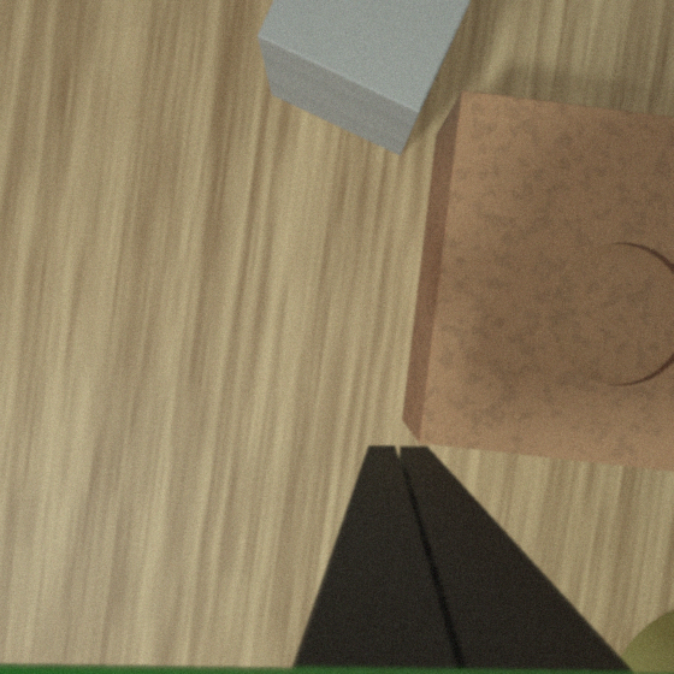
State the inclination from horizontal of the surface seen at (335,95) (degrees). 90 deg
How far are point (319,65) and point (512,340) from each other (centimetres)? 8.7cm
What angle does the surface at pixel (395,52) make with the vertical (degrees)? 90 deg
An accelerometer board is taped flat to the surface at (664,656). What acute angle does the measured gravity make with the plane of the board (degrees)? 6 deg
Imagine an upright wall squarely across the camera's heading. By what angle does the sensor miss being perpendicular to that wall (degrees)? 2 deg
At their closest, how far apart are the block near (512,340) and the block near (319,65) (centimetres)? 0.8cm
